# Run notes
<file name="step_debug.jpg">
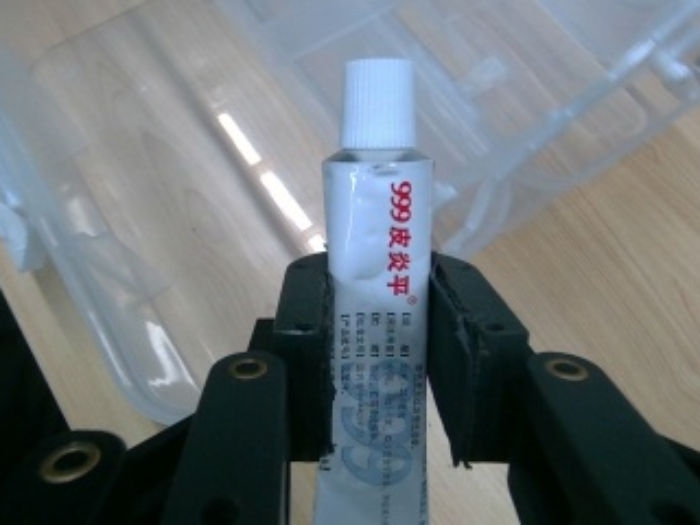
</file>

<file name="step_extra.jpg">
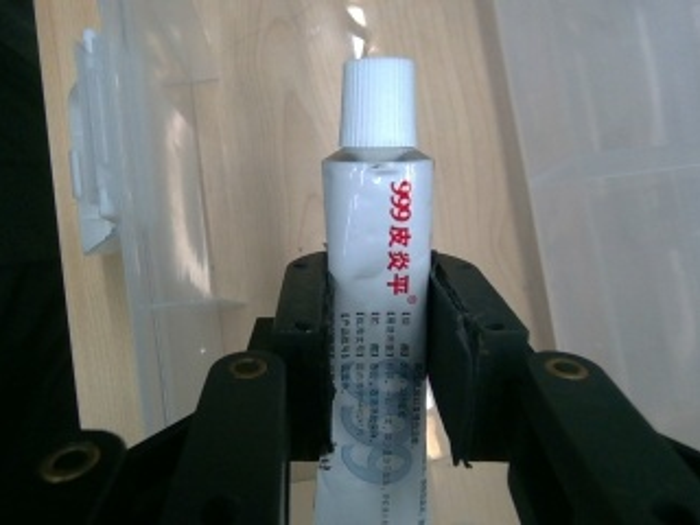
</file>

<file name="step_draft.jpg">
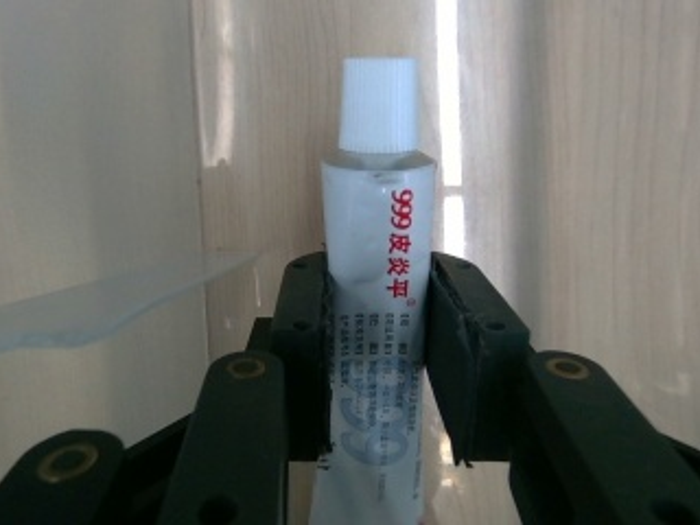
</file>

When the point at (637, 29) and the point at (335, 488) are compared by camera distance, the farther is the point at (637, 29).
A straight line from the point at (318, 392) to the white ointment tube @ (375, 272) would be 25 mm long.
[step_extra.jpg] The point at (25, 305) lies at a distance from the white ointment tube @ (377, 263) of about 235 mm.
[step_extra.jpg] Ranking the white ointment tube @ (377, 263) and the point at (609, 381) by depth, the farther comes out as the white ointment tube @ (377, 263).
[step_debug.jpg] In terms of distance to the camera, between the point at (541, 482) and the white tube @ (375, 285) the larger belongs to the white tube @ (375, 285).
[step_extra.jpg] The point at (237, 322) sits 238 mm from the camera.
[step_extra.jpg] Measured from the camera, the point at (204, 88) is 247 mm away.
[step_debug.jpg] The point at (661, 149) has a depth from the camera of 343 mm.
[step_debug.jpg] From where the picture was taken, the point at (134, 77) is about 340 mm away.
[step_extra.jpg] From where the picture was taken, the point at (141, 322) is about 156 mm away.
